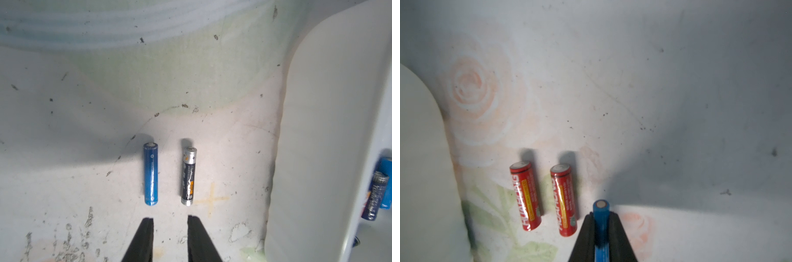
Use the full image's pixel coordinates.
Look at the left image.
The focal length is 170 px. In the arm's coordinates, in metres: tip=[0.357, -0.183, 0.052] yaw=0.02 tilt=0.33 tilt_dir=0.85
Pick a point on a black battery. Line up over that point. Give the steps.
Black battery: pixel (189, 175)
Where the gripper would land: (159, 177)
Error right in the image ~ 0.021 m
Error up in the image ~ 0.005 m
Image right, in the arm's axes = (cos(yaw), sin(yaw)) = (cos(0.02), sin(0.02)) = (1.000, 0.020)
Image up, in the arm's axes = (-sin(yaw), cos(yaw)) = (-0.020, 1.000)
Move = error right * image right + error up * image up = 0.021 * (1.000, 0.020) + 0.005 * (-0.020, 1.000) = (0.021, 0.005) m
New position = tip + move = (0.357, -0.183) + (0.021, 0.005) = (0.378, -0.178) m
Length of the move = sqrt(0.021**2 + 0.005**2) = 0.022 m
Lined up already (within 0.02 m)? 0.022 >= 0.02, so no
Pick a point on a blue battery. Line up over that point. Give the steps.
Blue battery: pixel (151, 174)
Where the gripper would land: (159, 177)
Error right in the image ~ -0.008 m
Error up in the image ~ 0.008 m
Image right, in the arm's axes = (cos(yaw), sin(yaw)) = (cos(0.02), sin(0.02)) = (1.000, 0.020)
Image up, in the arm's axes = (-sin(yaw), cos(yaw)) = (-0.020, 1.000)
Move = error right * image right + error up * image up = -0.008 * (1.000, 0.020) + 0.008 * (-0.020, 1.000) = (-0.008, 0.008) m
New position = tip + move = (0.357, -0.183) + (-0.008, 0.008) = (0.349, -0.175) m
Length of the move = sqrt((-0.008)**2 + 0.008**2) = 0.011 m
Lined up already (within 0.02 m)? 0.011 < 0.02, so yes
